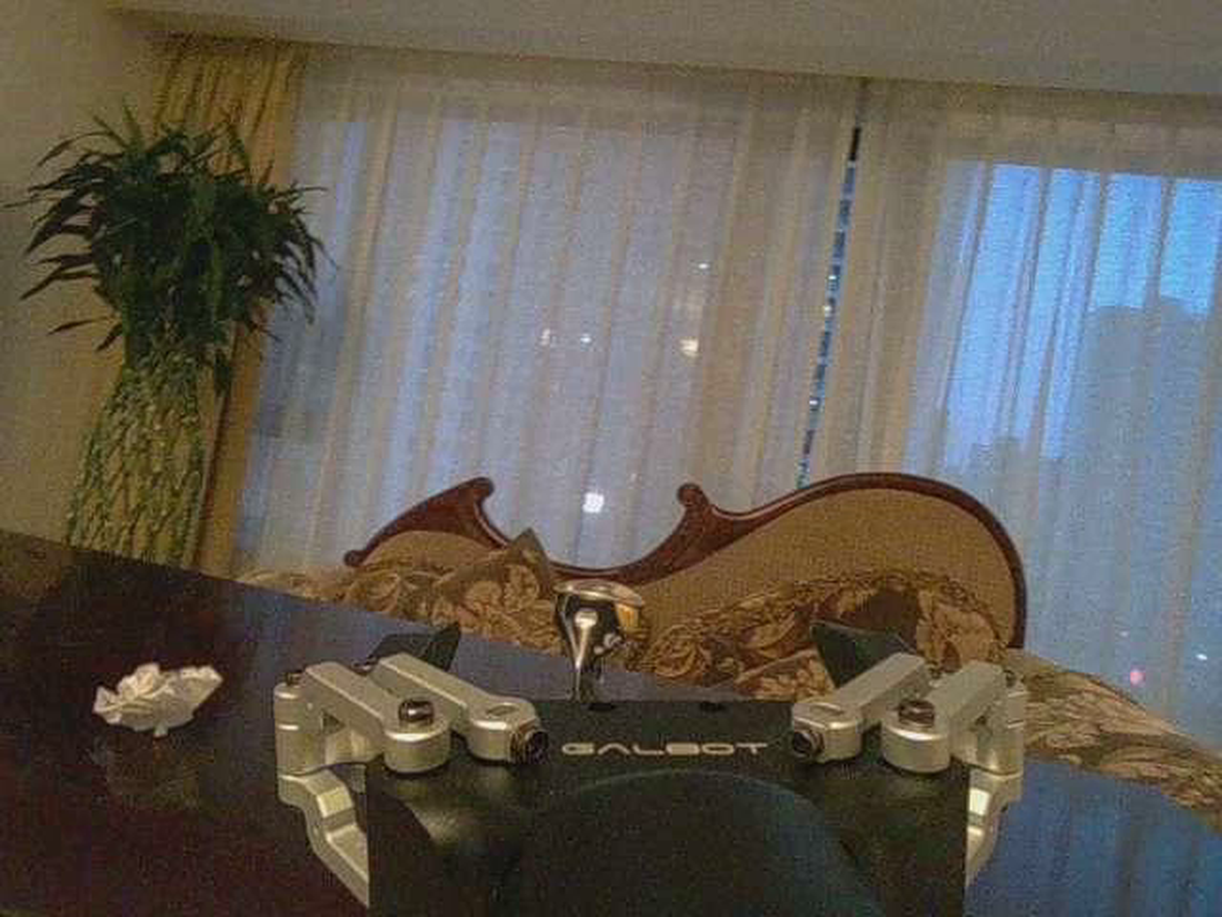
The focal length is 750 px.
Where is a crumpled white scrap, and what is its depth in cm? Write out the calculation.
Pixel: (157, 696)
Endpoints: (96, 698), (205, 701)
Apparent span = √((205 − 96)² + (701 − 698)²) = 109 px
Real span ≈ 5.2 cm
Distance = focal length × real span / apparent span = 750 × 5.2 / 109 = 35.8 cm
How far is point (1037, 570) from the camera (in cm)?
231.3
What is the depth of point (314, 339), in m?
2.81
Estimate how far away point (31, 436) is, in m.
2.58
